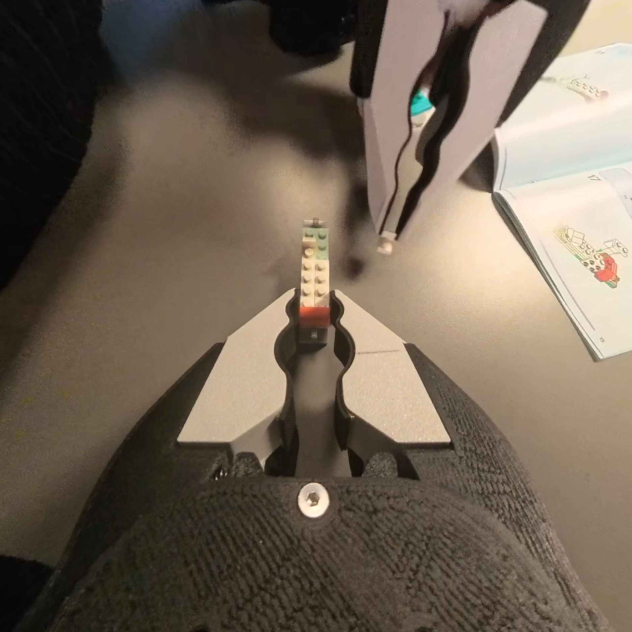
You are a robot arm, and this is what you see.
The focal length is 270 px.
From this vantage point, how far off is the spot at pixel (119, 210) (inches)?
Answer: 6.9 inches
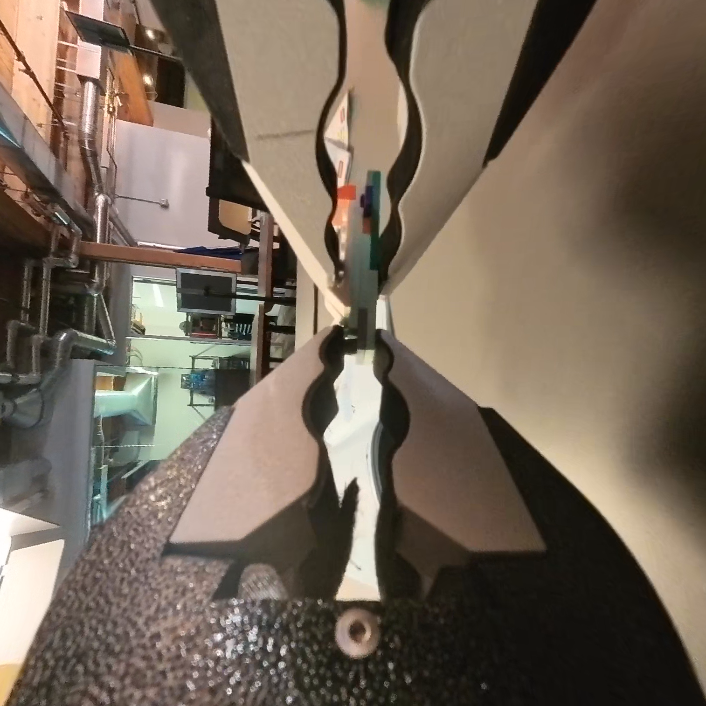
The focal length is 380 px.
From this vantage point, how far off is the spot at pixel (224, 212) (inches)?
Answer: 99.9 inches
